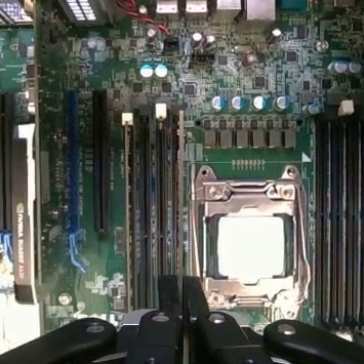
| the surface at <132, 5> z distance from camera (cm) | 23.8 |
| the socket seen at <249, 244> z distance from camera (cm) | 26.5 |
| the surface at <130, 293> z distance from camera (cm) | 26.0 |
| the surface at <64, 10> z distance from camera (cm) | 22.0 |
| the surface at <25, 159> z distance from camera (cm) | 18.9 |
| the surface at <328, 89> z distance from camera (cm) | 27.0 |
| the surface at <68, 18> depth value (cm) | 23.4 |
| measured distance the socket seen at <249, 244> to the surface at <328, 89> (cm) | 11.4 |
